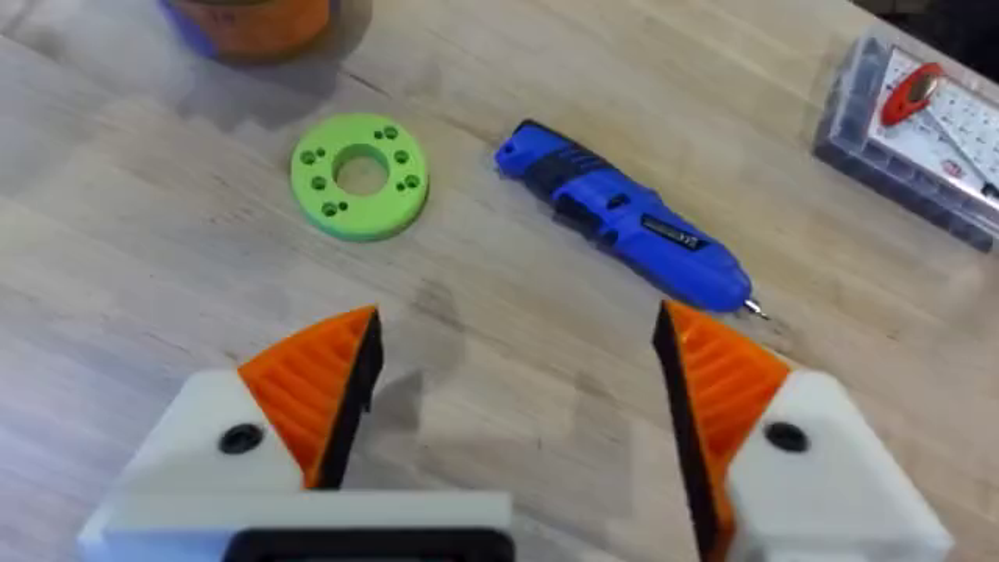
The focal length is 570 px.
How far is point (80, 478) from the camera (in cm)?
32.5
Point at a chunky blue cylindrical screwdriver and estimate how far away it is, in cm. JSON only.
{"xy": [604, 205], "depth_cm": 39.6}
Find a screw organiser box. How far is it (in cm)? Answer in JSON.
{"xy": [924, 161], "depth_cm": 46.9}
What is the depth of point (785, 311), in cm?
45.0
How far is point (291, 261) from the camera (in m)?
0.379
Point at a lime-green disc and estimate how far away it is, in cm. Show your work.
Pixel: (359, 217)
Edge pixels: (291, 177), (426, 177)
Span in pixels = 426 - 291 = 135 px
Physical span ≈ 8.8 cm
Distance = focal length · physical span / span in pixels = 570 · 8.8 / 135 = 37.2 cm
